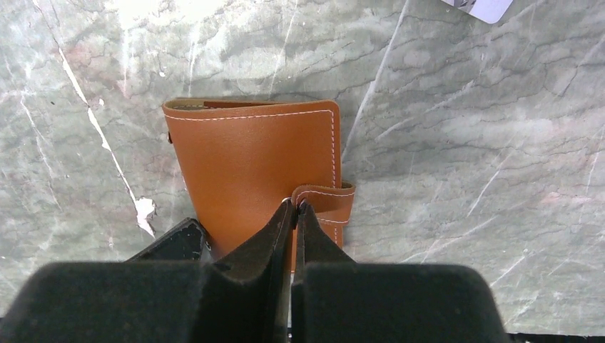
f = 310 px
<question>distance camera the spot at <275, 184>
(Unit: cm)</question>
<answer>around 14.9cm</answer>
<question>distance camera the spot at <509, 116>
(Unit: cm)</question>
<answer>around 13.6cm</answer>
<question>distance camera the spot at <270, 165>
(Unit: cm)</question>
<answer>around 14.2cm</answer>
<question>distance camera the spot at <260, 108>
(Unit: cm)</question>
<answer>around 12.8cm</answer>
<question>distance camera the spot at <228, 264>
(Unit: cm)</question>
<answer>around 7.5cm</answer>
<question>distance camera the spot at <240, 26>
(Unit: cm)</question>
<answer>around 12.3cm</answer>
